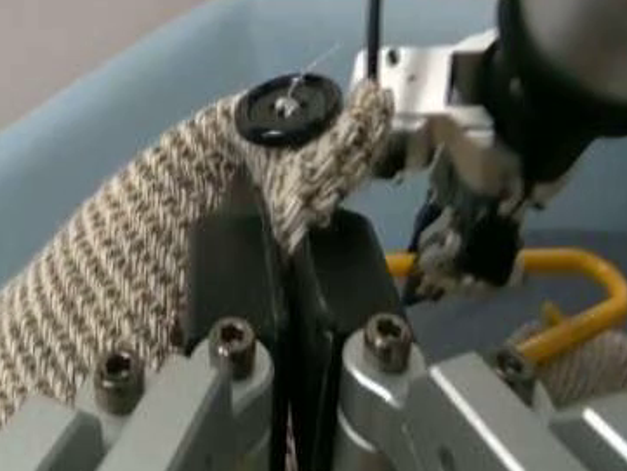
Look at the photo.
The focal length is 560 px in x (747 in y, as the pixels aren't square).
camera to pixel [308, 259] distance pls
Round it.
11 cm.
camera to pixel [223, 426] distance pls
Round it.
8 cm.
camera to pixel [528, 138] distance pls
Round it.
26 cm.
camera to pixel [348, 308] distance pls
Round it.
10 cm.
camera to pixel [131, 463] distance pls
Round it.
7 cm.
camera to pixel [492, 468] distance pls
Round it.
8 cm.
